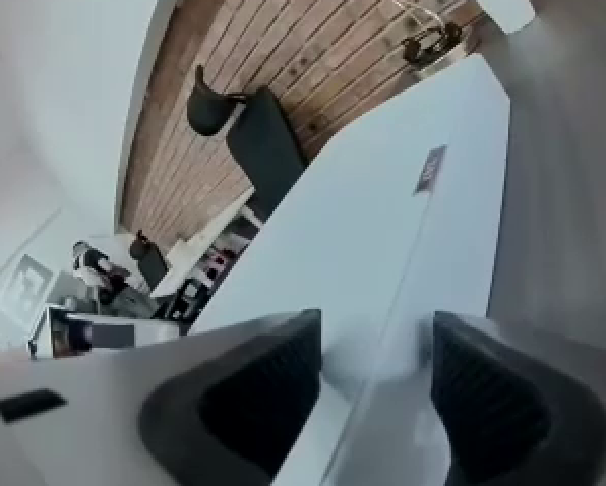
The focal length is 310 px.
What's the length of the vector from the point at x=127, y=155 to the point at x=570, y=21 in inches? 91.2 inches
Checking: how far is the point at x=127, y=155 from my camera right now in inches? 76.6 inches
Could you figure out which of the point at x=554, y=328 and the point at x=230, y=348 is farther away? the point at x=554, y=328
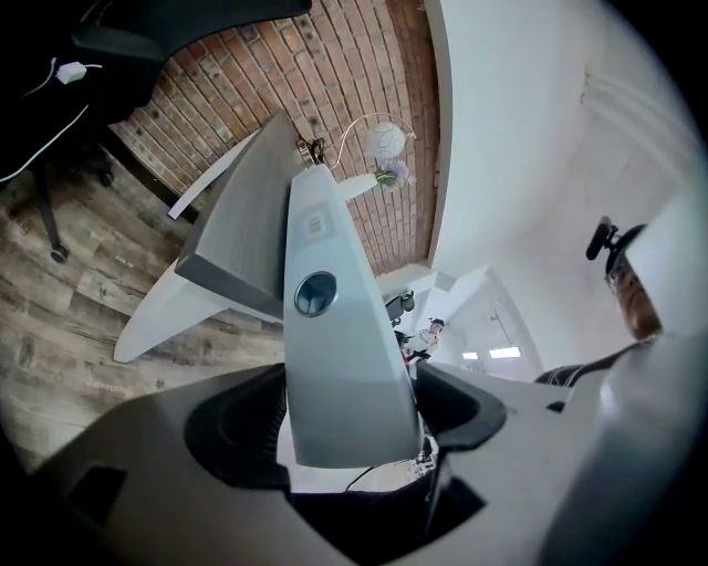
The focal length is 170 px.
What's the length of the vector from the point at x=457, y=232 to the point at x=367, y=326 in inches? 60.7 inches
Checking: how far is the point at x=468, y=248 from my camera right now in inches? 60.5 inches
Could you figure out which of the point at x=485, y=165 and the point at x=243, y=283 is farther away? the point at x=485, y=165
